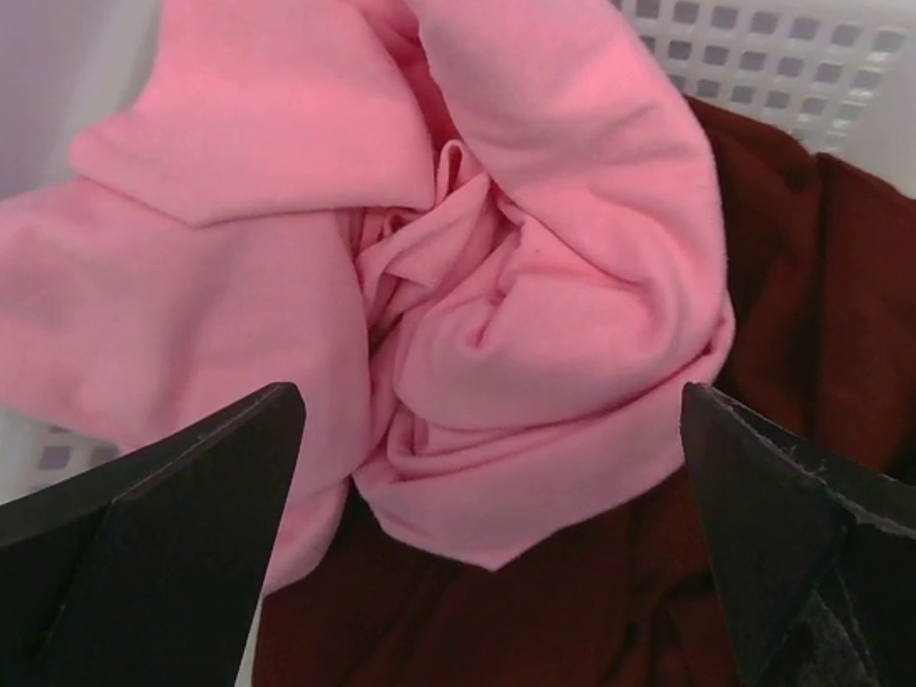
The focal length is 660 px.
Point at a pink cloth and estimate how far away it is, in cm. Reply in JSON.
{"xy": [404, 183], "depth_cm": 17.2}
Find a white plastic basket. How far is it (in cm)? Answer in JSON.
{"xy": [900, 59], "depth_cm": 16.0}
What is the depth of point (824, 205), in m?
0.18
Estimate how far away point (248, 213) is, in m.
0.16
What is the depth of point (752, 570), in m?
0.10
